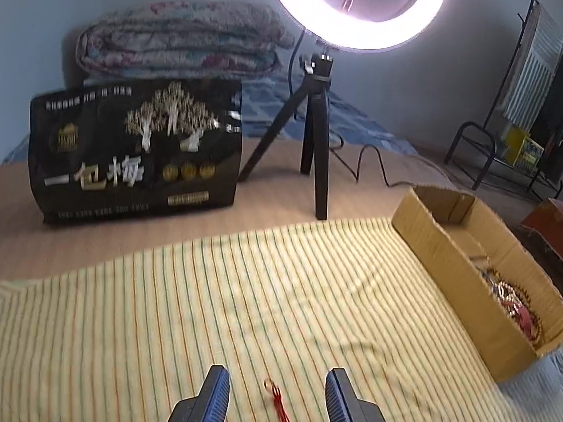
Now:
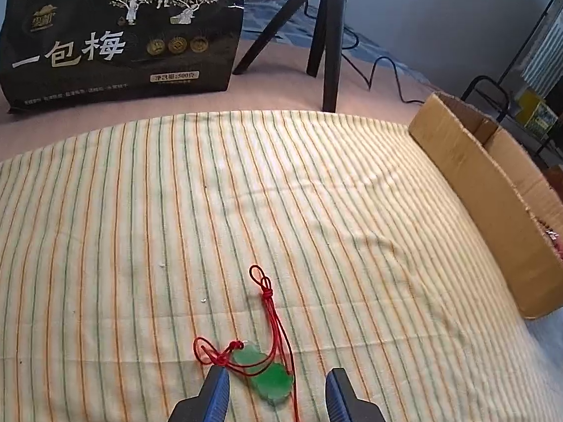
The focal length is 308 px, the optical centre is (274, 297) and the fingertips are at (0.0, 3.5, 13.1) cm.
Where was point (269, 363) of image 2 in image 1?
out of view
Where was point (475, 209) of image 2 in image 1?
[450, 293]
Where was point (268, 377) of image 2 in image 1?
out of view
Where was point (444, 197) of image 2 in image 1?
[422, 287]
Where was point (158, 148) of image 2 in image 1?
[184, 276]
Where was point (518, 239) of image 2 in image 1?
[486, 317]
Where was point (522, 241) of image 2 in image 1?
[489, 318]
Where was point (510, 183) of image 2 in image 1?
[475, 268]
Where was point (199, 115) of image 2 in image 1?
[213, 239]
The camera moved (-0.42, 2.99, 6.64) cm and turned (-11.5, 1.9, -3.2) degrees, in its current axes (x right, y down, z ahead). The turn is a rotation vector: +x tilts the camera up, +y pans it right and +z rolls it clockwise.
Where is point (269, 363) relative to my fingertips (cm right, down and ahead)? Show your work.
Match in image 1: out of view, so can't triangulate
Depth by eye ≈ 14.0 cm
Right of the camera = (x − centre x) × depth / focal length = (269 − 274) × 14.0 / 308 = -0.2 cm
Down from the camera = (y − centre y) × depth / focal length = (363 − 297) × 14.0 / 308 = 3.0 cm
Offset = (right, down, depth) − fingertips = (-0.2, 3.0, 14.0) − (0.0, 3.5, 13.1) = (-0.2, -0.5, 0.9) cm
Between the fingers? maybe
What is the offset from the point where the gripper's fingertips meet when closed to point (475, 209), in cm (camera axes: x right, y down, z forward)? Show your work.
Match in image 1: (450, 293)
Lens distortion: too large to triangulate
Depth by eye ≈ 24.1 cm
Right of the camera ≈ 19.3 cm
Down from the camera ≈ -8.5 cm
Offset = (right, down, depth) − fingertips = (19.3, -8.5, 24.1) − (0.0, 3.5, 13.1) = (19.3, -12.0, 11.0) cm
Between the fingers? no
